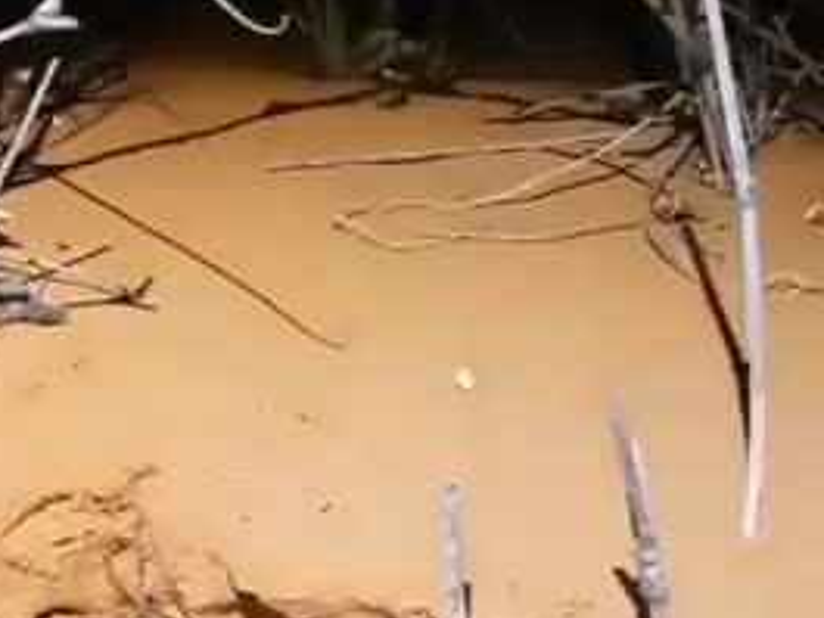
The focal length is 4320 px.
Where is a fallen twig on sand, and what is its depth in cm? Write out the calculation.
Location: (443, 153)
Edges: (265, 169), (623, 131)
Size in pixels = √((623 - 265)² + (169 - 131)²) = 360 px
True size ≈ 16.3 cm
Distance = focal length × true size / size in pixels = 4320 × 16.3 / 360 = 195.6 cm
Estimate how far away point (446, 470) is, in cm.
177.5
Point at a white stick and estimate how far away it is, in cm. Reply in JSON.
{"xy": [645, 545], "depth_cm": 169.6}
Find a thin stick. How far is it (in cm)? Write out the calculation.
Location: (486, 237)
Edges: (334, 228), (698, 222)
Size in pixels = √((698 - 334)² + (228 - 222)²) = 364 px
True size ≈ 16.0 cm
Distance = focal length × true size / size in pixels = 4320 × 16.0 / 364 = 189.9 cm
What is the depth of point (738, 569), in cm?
171.9
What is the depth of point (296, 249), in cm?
189.9
